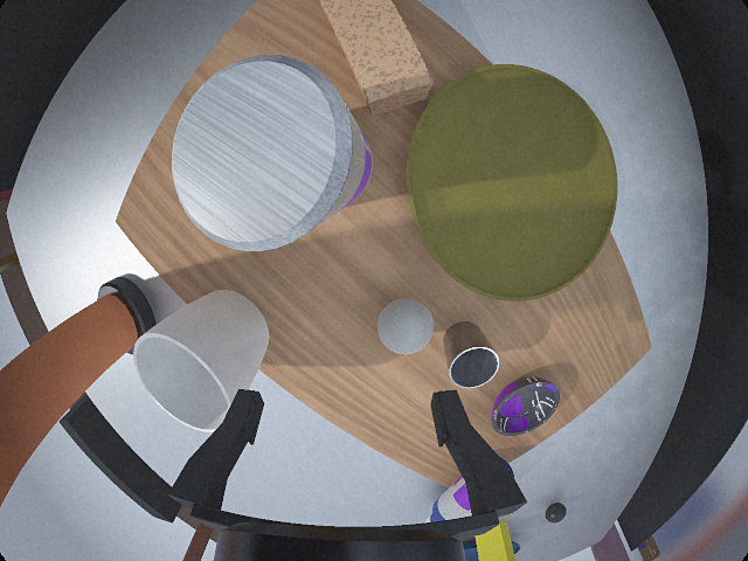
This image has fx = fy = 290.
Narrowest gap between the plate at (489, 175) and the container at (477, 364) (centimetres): 2.8
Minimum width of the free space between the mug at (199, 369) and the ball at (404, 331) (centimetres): 9.4
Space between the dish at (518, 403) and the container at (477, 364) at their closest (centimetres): 4.9
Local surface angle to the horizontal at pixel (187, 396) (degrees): 88
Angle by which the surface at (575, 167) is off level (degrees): 0
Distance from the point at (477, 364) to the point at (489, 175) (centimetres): 14.6
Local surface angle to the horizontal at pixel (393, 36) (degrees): 0
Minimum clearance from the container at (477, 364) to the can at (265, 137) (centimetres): 12.2
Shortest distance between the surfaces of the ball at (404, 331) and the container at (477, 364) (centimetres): 1.7
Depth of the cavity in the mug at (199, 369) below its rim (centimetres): 8.4
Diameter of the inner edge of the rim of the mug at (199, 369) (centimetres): 8.1
